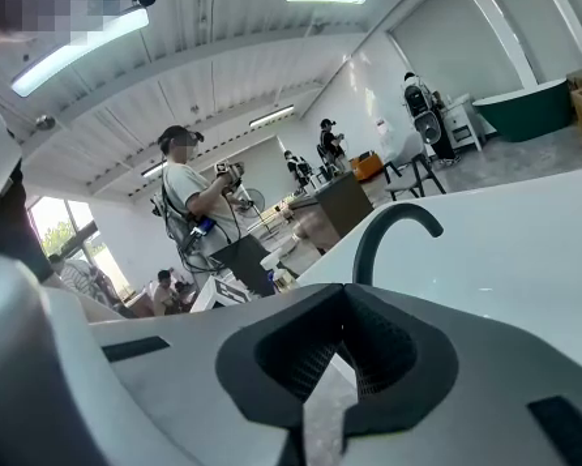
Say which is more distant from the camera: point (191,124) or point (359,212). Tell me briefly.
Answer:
Of the pair point (191,124) and point (359,212), the one farther out is point (191,124).
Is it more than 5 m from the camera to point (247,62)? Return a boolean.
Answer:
false
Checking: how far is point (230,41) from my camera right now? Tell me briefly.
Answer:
Point (230,41) appears at a camera distance of 1.68 m.
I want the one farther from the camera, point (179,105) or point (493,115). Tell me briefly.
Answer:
Measured from the camera, the farther of point (179,105) and point (493,115) is point (179,105).
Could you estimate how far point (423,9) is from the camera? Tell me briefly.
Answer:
Point (423,9) appears at a camera distance of 1.32 m.
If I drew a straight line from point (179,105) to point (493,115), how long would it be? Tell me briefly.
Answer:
Measured in 3D, the distance from point (179,105) to point (493,115) is 4.44 m.
